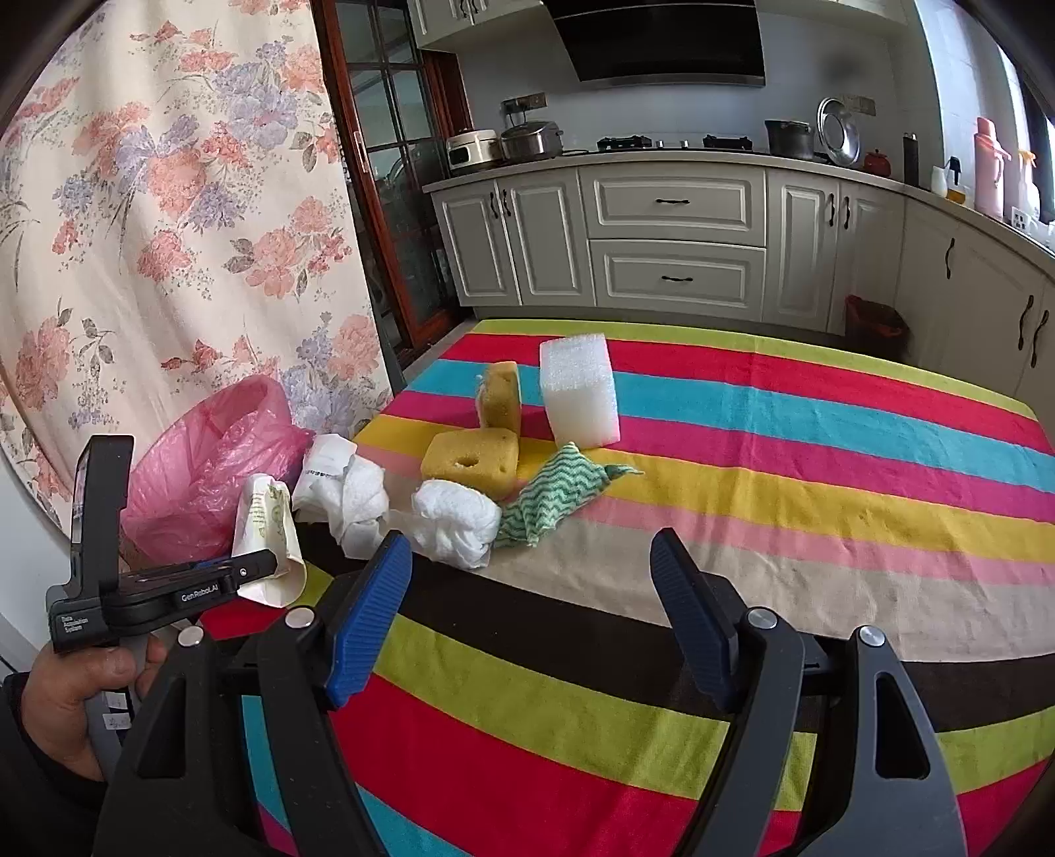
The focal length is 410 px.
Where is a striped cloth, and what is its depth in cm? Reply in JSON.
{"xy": [529, 712], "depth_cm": 17.3}
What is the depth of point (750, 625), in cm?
7.0
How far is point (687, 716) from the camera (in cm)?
15.4
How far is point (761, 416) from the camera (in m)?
0.305
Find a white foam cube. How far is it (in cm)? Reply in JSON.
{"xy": [577, 379], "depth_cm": 28.0}
